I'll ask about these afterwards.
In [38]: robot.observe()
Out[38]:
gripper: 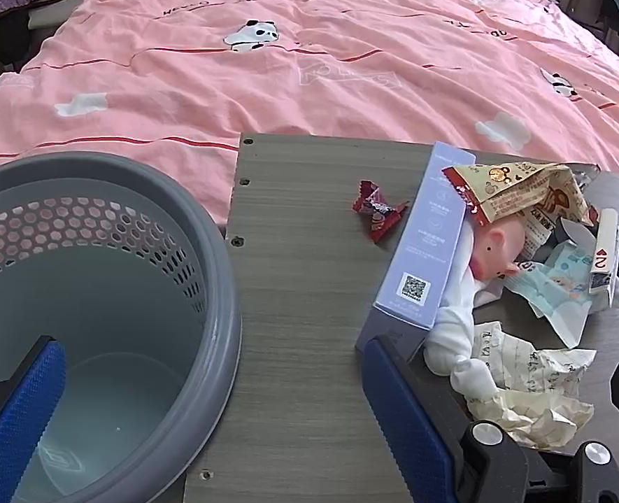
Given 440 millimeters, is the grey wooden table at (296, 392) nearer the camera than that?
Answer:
yes
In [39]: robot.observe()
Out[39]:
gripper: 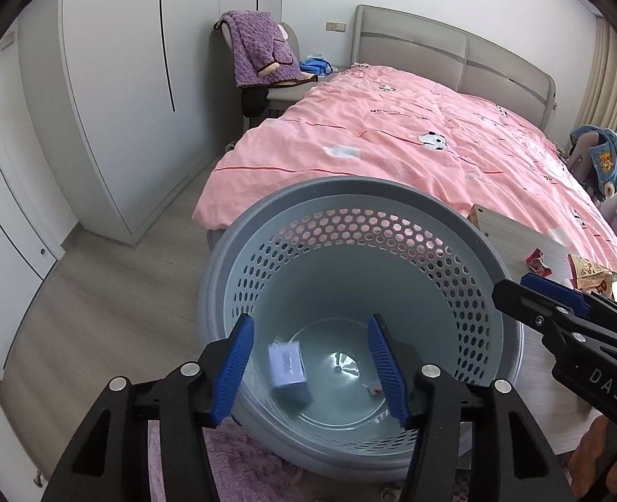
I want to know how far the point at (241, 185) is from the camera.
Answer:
489 millimeters
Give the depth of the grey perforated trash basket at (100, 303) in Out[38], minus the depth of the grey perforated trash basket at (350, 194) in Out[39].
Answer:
108 millimeters
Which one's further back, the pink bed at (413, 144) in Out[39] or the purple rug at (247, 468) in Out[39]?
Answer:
the pink bed
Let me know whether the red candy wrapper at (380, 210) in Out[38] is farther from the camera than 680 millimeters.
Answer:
no
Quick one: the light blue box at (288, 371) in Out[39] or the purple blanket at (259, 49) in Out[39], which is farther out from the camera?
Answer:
the purple blanket
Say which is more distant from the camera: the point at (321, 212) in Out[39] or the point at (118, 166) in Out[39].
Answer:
the point at (118, 166) in Out[39]
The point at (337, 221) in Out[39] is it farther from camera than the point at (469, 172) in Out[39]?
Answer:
no
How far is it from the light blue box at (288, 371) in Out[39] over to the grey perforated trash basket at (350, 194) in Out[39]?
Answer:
193 millimeters
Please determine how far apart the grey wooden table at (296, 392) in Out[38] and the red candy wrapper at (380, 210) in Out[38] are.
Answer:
132 millimeters
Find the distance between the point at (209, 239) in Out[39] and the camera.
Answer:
548 millimeters
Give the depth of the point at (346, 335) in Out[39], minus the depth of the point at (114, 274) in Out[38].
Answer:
58 millimeters
